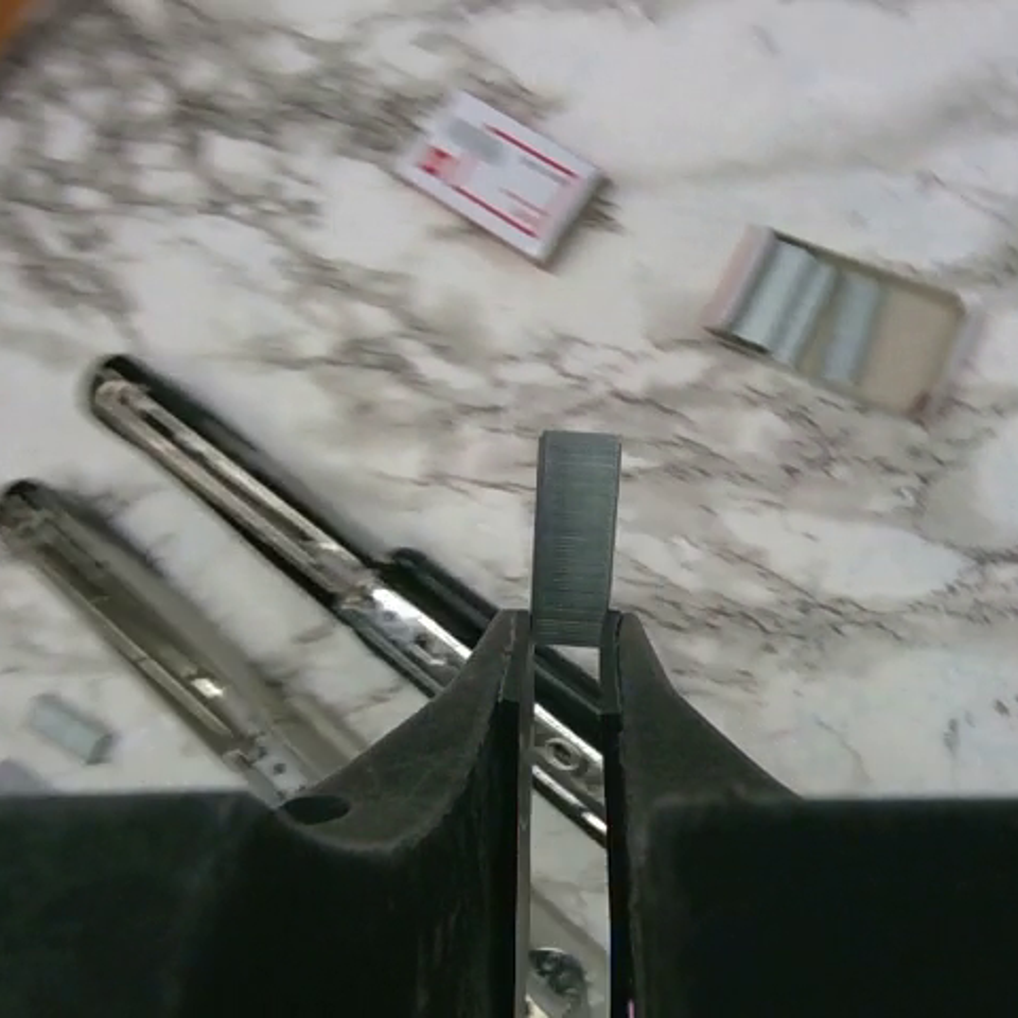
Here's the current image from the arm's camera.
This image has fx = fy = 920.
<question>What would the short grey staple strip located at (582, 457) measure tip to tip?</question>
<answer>33 mm</answer>
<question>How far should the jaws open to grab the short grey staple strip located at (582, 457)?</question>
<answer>12 mm</answer>
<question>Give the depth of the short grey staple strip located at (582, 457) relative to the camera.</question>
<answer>140 mm</answer>
